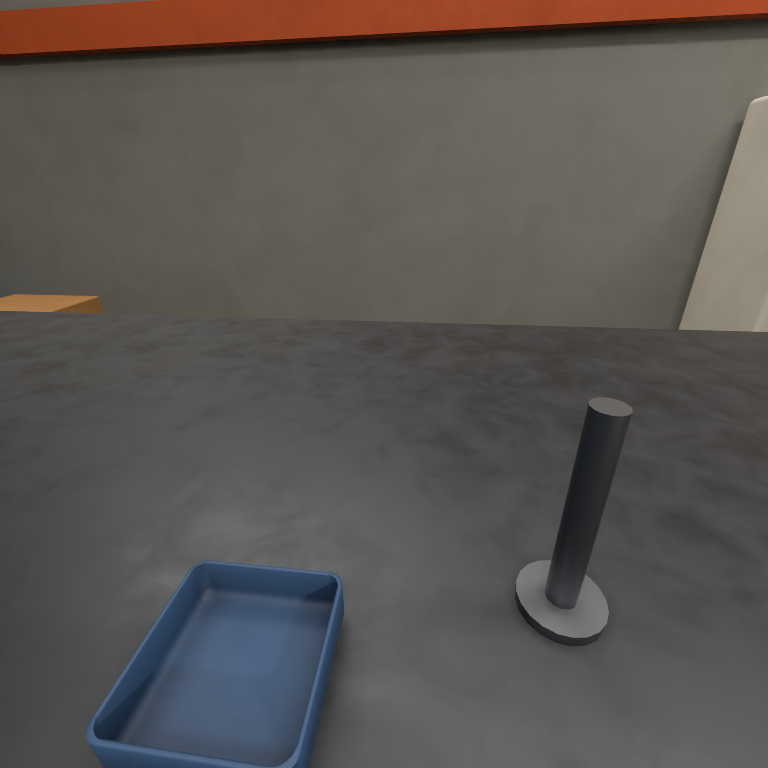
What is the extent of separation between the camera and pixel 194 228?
2.87 m

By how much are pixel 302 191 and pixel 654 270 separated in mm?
2327

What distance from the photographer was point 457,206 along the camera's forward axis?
2.60m

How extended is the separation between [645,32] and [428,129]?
3.885 ft

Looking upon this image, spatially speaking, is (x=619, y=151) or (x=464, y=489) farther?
(x=619, y=151)

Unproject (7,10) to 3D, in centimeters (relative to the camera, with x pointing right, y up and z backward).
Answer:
(-219.5, 217.8, -238.4)

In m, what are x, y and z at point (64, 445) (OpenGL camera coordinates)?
(-0.345, -0.067, -0.442)

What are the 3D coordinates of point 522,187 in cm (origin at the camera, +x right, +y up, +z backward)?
(85.0, 120.6, -250.9)

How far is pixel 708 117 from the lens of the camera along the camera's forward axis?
2253mm

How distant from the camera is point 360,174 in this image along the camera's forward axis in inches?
101.95

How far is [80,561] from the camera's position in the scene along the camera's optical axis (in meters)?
0.30

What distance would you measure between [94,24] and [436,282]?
2498 millimetres

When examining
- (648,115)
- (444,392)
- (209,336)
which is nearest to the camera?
(444,392)

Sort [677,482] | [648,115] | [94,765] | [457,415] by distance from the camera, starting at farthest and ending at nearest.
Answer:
[648,115], [457,415], [677,482], [94,765]

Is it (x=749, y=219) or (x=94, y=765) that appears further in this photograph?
(x=749, y=219)

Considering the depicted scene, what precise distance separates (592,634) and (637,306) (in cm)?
300.9

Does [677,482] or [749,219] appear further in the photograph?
[749,219]

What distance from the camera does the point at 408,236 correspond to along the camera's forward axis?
2714 mm

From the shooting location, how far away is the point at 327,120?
2.48 metres

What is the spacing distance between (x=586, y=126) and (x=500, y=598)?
2836 mm

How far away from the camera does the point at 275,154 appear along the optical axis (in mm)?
2600

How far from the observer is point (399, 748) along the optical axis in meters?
0.20

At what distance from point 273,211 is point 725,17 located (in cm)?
264.0
